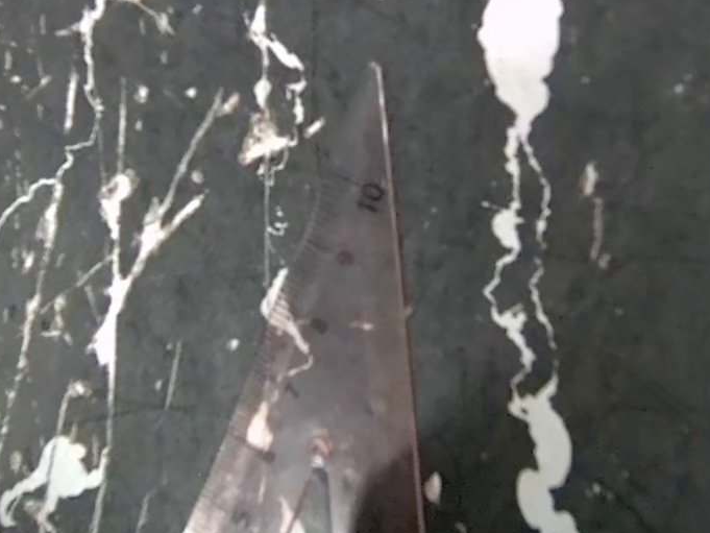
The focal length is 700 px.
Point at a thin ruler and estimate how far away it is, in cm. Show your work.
Pixel: (313, 480)
Endpoints: (229, 429), (419, 500)
Apparent size = √((419 − 229)² + (500 − 429)²) = 203 px
Physical size ≈ 2.7 cm
Depth = focal length × physical size / apparent size = 700 × 2.7 / 203 = 9.3 cm
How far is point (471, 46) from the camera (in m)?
0.088
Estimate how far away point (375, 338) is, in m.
0.091
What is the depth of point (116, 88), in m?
0.101
